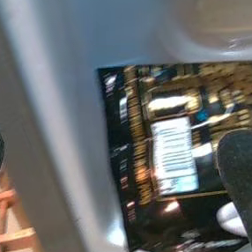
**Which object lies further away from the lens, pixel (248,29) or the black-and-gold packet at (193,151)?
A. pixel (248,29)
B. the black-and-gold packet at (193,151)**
A

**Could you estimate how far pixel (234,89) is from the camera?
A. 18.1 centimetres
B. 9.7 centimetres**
A

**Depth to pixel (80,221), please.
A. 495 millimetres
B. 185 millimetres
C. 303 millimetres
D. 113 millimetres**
B

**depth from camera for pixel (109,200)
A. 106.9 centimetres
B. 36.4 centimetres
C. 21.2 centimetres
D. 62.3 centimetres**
C

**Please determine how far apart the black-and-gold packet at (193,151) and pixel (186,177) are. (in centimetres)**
1.3 centimetres

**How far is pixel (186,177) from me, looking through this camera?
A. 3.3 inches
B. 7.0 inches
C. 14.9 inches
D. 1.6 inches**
B

